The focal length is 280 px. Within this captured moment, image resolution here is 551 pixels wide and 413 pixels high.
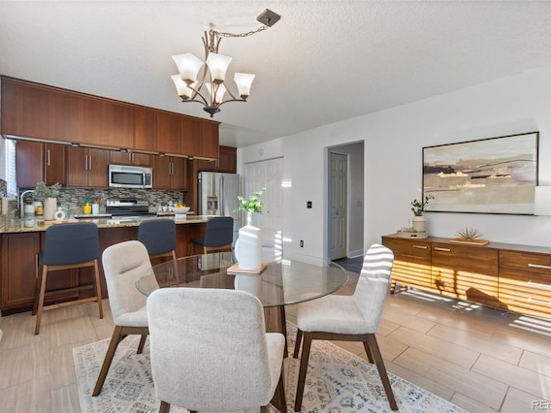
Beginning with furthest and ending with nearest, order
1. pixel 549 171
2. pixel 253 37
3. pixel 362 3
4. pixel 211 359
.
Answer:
pixel 549 171
pixel 253 37
pixel 362 3
pixel 211 359

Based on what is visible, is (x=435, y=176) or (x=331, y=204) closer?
(x=435, y=176)

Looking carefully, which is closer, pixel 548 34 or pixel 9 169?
pixel 548 34

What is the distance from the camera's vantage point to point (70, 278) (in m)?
3.16

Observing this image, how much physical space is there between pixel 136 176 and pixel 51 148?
123 cm

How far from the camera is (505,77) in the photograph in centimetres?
281

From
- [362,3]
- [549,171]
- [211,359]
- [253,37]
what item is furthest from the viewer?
[549,171]

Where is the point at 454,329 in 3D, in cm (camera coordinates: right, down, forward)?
(161, 110, 249)

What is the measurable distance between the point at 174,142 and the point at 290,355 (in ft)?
10.8

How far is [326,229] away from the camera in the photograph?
15.8 ft

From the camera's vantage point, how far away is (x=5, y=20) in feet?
6.70

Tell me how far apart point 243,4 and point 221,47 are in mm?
615

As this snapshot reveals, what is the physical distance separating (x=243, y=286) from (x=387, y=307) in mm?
2018

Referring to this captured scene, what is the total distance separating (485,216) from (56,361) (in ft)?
13.4

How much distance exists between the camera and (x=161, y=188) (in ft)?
18.1

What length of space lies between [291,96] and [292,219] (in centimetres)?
259

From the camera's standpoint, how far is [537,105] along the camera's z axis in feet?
8.68

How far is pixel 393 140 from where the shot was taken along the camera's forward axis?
12.4ft

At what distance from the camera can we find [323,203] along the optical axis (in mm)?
4804

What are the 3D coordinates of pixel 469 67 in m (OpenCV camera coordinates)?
(1.83, -1.31, 2.61)

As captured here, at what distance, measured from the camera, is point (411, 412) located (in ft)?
4.96

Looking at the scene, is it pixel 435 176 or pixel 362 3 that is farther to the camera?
pixel 435 176

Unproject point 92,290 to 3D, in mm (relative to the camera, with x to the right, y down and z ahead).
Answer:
(-2096, 965, 3326)
